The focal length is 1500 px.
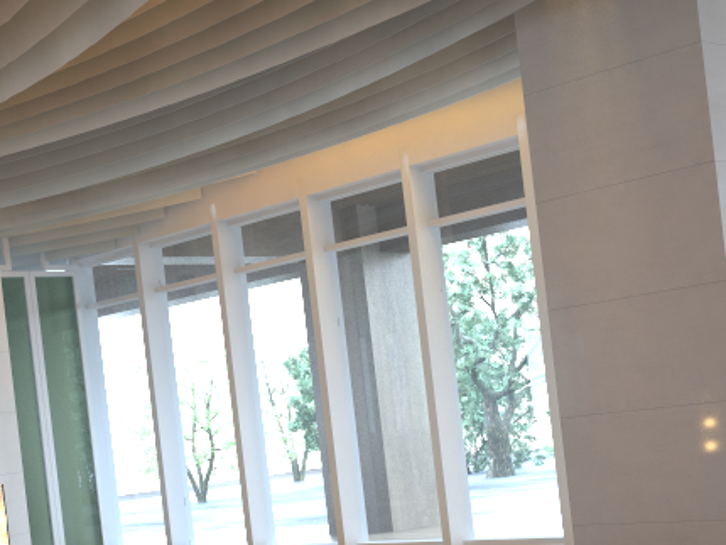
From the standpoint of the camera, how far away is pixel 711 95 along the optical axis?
7841 millimetres

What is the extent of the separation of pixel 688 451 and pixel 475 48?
324 cm

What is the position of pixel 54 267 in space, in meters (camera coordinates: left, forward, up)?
(3.35, 16.68, 0.04)

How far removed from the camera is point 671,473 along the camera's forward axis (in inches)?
314

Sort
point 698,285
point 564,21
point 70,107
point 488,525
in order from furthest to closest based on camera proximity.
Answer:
point 488,525 > point 70,107 > point 564,21 > point 698,285

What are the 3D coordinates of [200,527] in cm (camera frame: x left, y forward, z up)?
(171, 1567, -268)

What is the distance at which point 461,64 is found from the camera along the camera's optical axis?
10.1 meters

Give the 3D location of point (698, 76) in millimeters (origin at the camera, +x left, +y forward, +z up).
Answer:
(-1750, 7852, 1018)

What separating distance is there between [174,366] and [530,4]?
26.9ft

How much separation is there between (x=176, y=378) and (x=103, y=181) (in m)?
3.31

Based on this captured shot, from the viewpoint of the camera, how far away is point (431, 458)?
13119 mm

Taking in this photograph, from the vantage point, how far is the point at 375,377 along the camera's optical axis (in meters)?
13.6

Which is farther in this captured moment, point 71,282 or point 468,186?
point 71,282

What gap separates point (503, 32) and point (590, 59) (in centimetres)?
125

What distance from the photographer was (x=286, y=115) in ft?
34.6

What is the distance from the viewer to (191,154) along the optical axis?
12.5 m

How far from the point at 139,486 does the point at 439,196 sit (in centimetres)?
555

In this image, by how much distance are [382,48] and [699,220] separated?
2.56 meters

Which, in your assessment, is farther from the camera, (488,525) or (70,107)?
(488,525)

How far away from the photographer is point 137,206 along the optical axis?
15.5 meters

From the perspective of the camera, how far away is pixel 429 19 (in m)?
9.01

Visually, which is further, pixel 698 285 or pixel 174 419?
pixel 174 419

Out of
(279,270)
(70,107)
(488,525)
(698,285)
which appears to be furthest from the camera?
(279,270)
